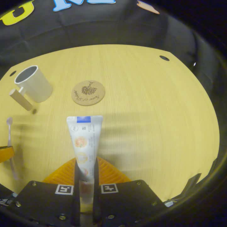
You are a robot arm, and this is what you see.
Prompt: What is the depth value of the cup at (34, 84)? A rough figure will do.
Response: Roughly 177 mm from the viewpoint.

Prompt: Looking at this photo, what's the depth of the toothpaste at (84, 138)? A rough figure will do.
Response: 101 mm.

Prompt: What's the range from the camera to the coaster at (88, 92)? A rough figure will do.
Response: Estimated at 257 mm.

